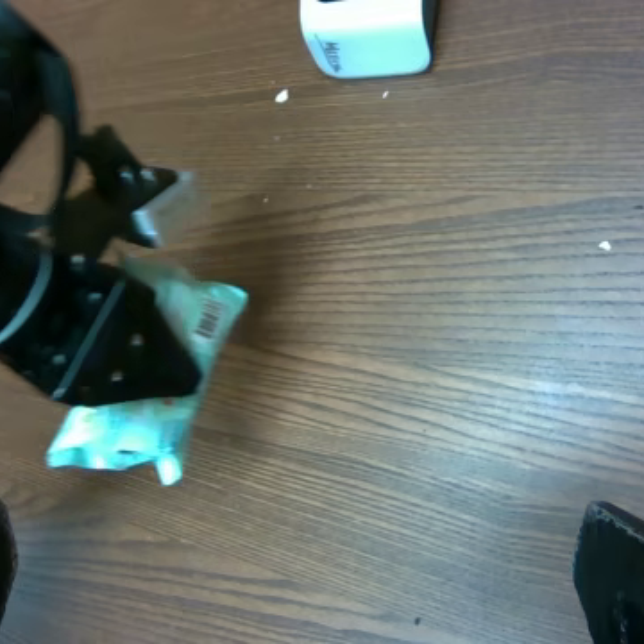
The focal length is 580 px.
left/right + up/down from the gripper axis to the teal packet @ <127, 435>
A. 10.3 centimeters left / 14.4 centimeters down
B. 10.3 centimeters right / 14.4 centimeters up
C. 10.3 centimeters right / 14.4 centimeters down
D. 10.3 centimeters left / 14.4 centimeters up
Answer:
A
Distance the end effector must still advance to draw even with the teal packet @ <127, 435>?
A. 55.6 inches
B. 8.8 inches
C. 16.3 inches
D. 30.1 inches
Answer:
B
